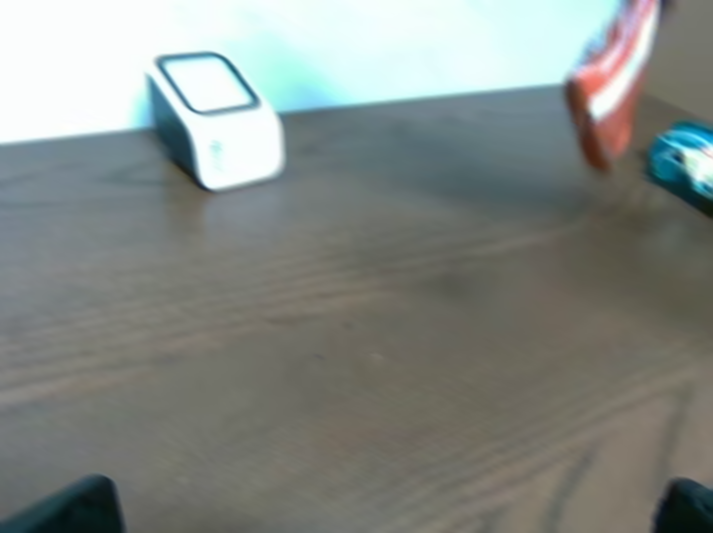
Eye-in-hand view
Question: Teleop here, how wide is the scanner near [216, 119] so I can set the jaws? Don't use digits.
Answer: five inches

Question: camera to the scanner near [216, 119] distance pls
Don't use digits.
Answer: nineteen inches

